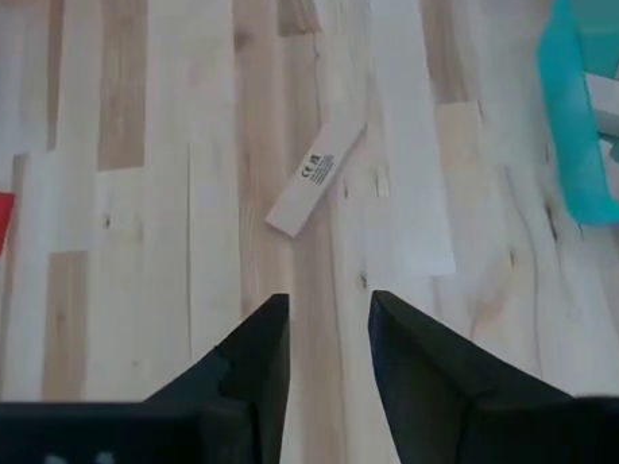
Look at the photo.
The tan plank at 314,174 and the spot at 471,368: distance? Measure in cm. It's about 31 cm.
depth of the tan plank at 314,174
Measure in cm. That's 37 cm.
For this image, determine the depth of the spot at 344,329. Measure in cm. The depth is 36 cm.
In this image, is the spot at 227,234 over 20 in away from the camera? no
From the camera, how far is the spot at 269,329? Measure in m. Somewhere near 0.08 m.
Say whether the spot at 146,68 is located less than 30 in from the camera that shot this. yes
